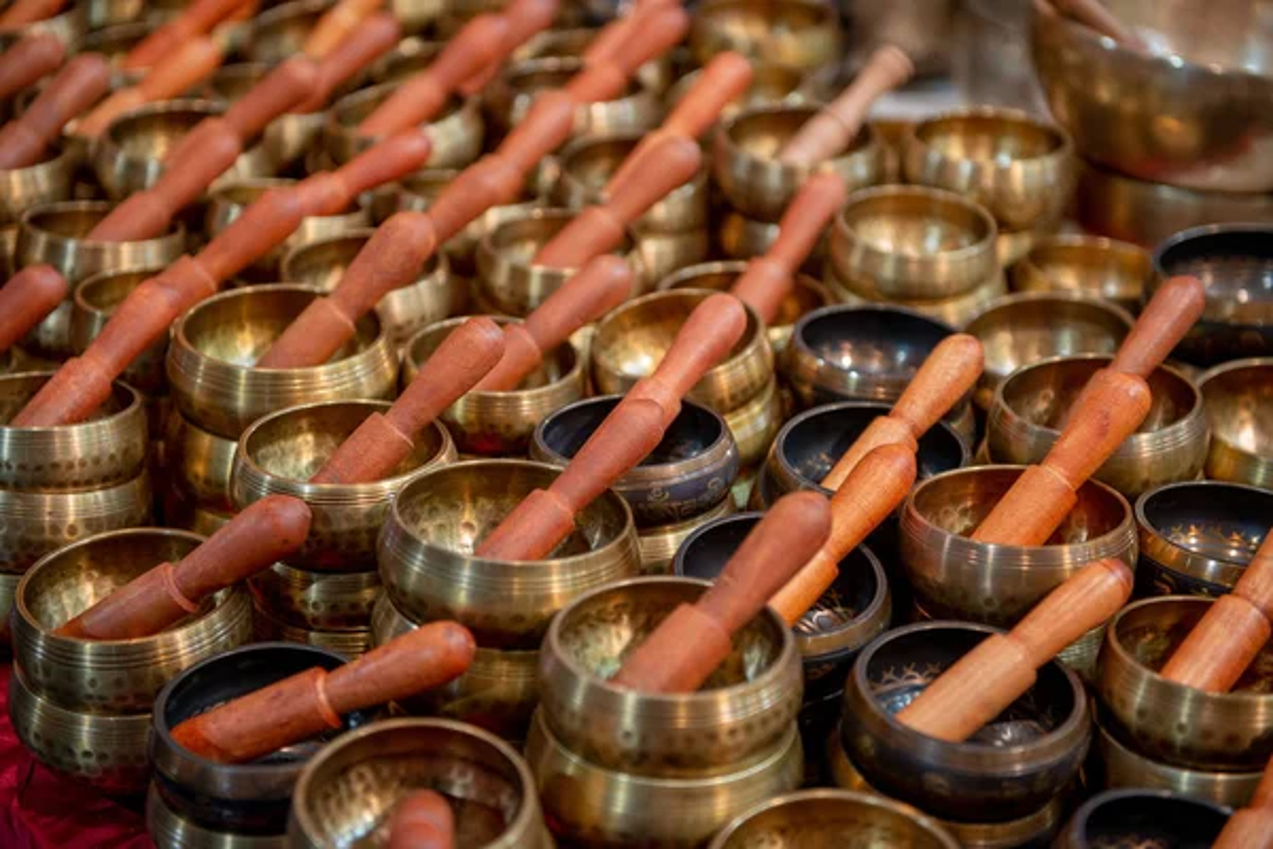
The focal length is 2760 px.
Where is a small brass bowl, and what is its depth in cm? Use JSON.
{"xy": [486, 582], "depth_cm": 105.0}
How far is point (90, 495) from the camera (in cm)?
122.0
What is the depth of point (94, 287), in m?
1.360
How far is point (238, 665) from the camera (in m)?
1.089
